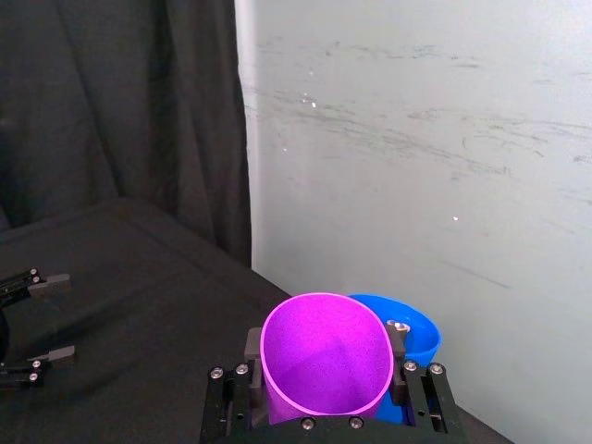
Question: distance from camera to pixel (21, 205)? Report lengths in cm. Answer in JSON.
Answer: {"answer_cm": 67.2}

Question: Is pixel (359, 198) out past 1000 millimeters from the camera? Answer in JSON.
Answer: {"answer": false}

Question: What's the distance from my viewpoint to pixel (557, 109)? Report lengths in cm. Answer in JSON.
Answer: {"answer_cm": 45.5}

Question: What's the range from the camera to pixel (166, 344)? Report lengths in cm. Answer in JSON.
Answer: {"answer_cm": 42.9}

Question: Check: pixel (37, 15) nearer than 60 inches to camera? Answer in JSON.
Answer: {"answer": true}

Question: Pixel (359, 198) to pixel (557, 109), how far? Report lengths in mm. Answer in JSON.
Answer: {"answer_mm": 357}

